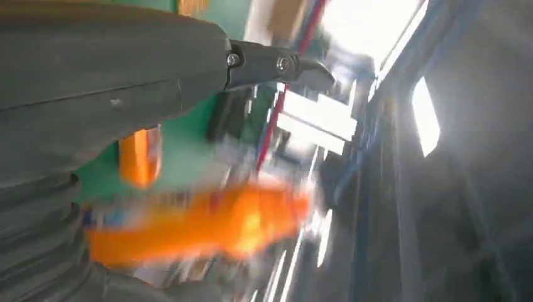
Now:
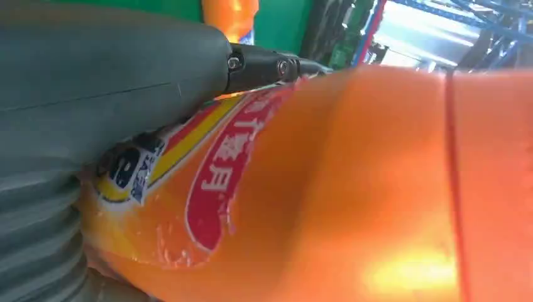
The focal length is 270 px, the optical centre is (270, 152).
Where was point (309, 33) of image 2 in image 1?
[216, 114]
